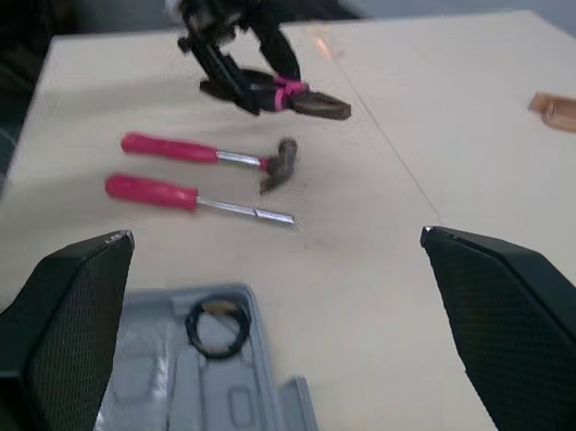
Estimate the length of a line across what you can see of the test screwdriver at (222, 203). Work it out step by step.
Physical span ≈ 17.4 cm
Edge pixels: (106, 183), (290, 215)
Span in pixels = sqrt((290 - 106)^2 + (215 - 183)^2) = 187 px
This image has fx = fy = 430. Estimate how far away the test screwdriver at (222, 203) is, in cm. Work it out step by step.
Distance = focal length * physical span / span in pixels = 430 * 17.4 / 187 = 40.0 cm
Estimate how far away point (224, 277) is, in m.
0.35
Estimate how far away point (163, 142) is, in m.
0.44
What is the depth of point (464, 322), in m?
0.09
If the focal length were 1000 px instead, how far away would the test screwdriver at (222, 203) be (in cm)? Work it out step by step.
Distance = focal length * physical span / span in pixels = 1000 * 17.4 / 187 = 93.0 cm
